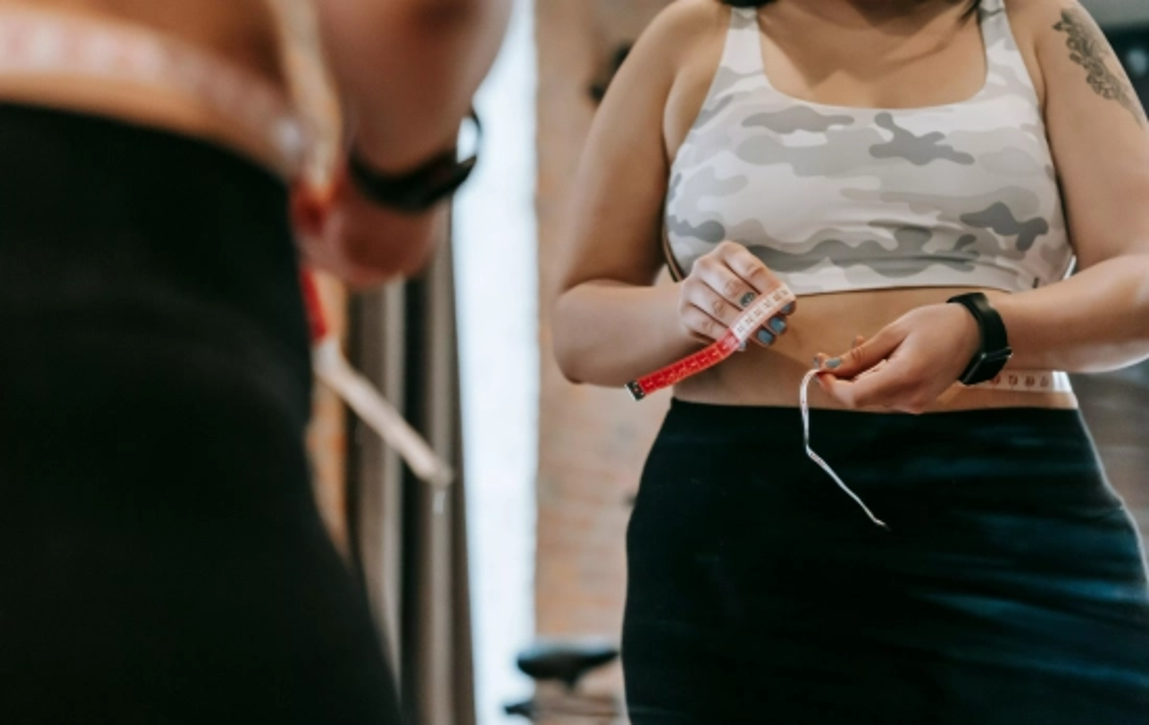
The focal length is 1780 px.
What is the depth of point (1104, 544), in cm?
123.6
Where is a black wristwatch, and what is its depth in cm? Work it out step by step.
Pixel: (416, 180)
Opposite edges: (360, 193), (477, 161)
Apparent size = sqrt((477 - 360)**2 + (193 - 161)**2) = 121 px
Actual size ~ 6.5 cm
Depth = focal length * actual size / apparent size = 1780 * 6.5 / 121 = 95.6 cm
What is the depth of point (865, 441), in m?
1.246
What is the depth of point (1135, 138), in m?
1.276
